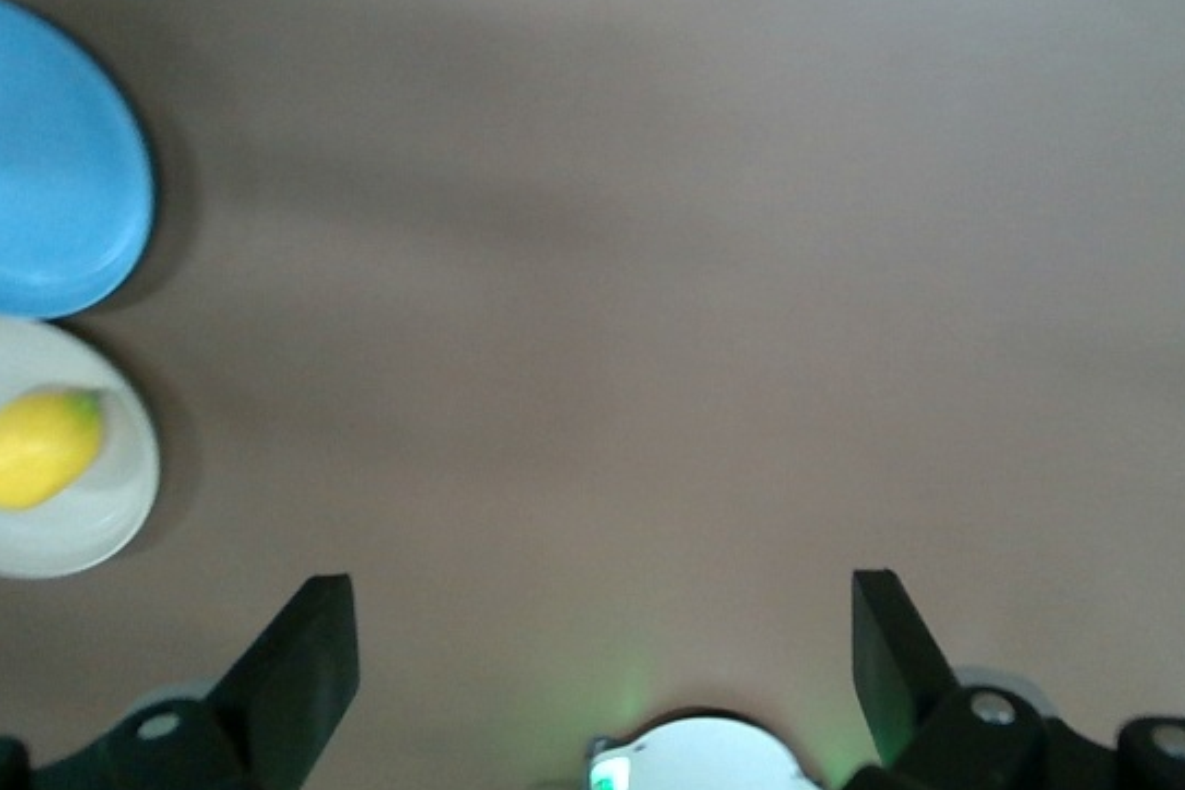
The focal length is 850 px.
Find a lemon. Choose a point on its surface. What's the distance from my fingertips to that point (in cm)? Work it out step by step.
Where the fingertips would meet: at (606, 583), depth ≈ 16.4 cm
Lemon: at (33, 446), depth ≈ 52.7 cm
Forward = object depth − fingertip depth = 52.7 − 16.4 = 36.3 cm
Right of the fingertips ≈ -38.6 cm
Down from the fingertips ≈ 4.8 cm
Distance = √(forward² + right² + down²) = √(36.3² + (-38.6)² + 4.8²) = 53.2 cm
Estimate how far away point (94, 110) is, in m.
0.487
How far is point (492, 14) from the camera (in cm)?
47.5
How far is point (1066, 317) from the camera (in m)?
0.528
